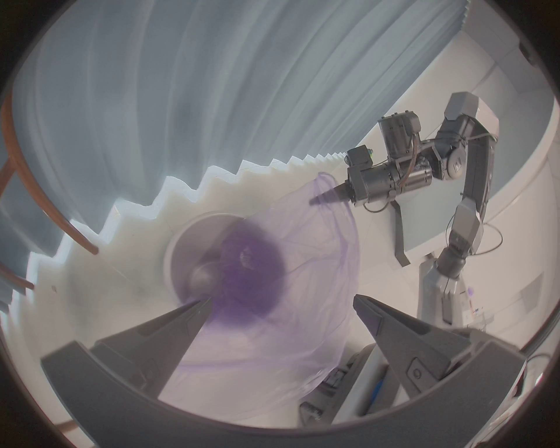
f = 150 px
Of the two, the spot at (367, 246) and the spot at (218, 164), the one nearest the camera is the spot at (218, 164).
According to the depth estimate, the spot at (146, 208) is 0.426 metres from the camera.
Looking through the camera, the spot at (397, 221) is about 1.497 metres away.
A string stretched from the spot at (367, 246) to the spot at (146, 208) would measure 1.192 metres.
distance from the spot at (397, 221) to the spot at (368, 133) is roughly 1.150 metres
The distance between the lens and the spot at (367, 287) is 0.730 metres.
